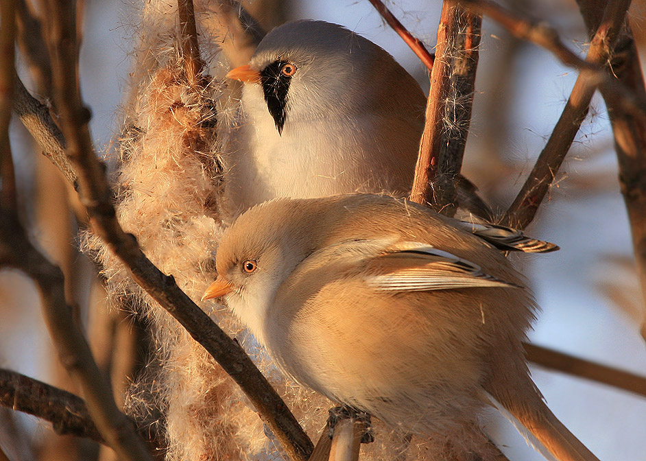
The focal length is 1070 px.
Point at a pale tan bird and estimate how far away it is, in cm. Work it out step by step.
Pixel: (323, 119)
Endpoints: (234, 117), (422, 123)
Span in the image = √((422 - 234)² + (123 - 117)²) = 188 px
True span ≈ 4.4 cm
Distance from the camera = focal length · true span / span in the image = 1070 · 4.4 / 188 = 25.0 cm
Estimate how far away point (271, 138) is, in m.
0.250
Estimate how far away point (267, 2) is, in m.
0.333
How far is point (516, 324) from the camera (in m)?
0.208
